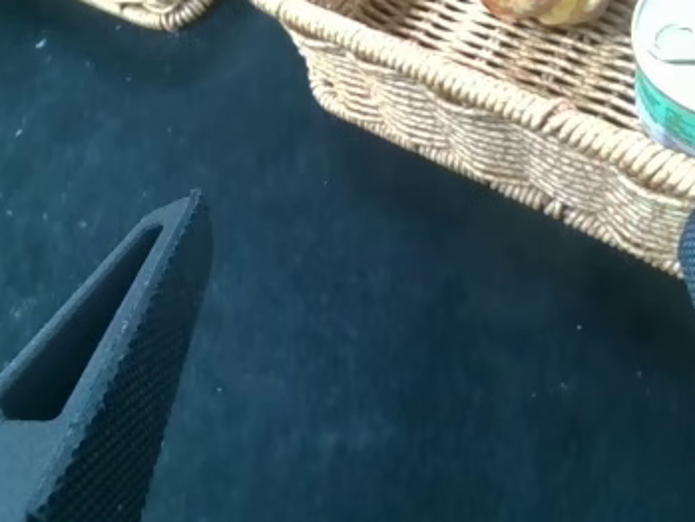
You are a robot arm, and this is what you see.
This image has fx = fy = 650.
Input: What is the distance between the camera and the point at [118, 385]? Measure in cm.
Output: 8.8 centimeters.
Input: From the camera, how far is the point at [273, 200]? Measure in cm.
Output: 27.1 centimeters.
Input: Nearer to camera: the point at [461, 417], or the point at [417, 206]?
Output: The point at [461, 417].
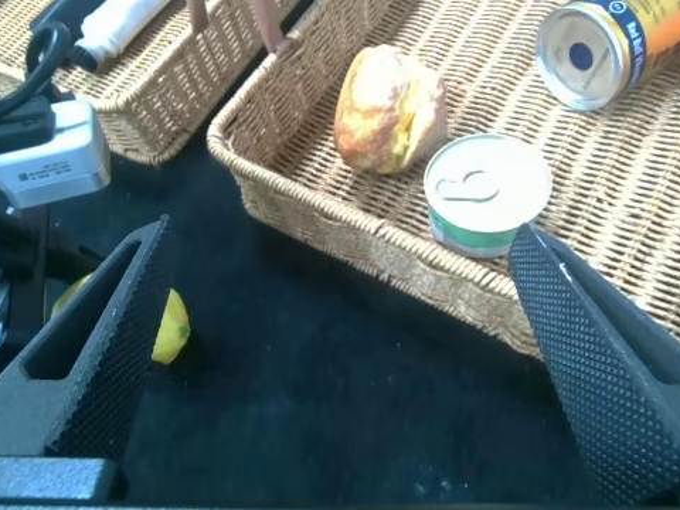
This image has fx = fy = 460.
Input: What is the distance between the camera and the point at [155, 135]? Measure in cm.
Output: 35.5 centimeters.
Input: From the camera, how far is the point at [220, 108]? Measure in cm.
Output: 38.9 centimeters.
